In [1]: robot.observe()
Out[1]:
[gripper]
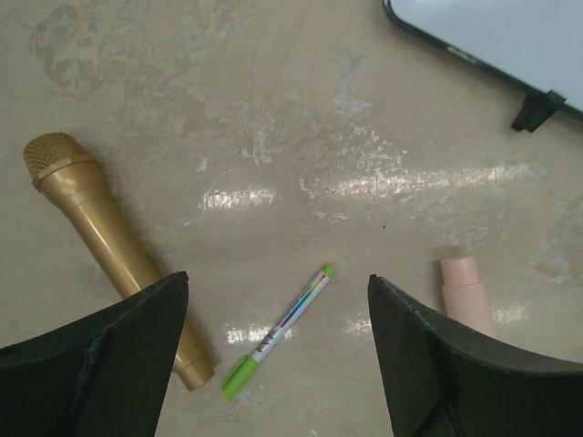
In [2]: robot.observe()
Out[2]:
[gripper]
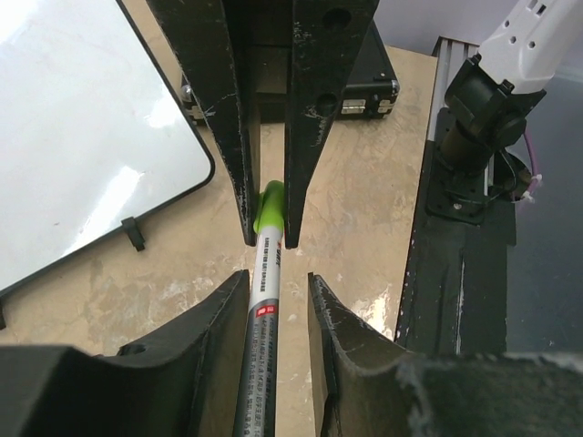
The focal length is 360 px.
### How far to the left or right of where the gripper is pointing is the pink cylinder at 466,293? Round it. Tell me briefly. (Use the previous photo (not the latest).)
14 cm right or so.

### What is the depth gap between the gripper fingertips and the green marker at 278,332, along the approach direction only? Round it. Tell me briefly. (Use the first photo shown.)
Estimated 5 cm.

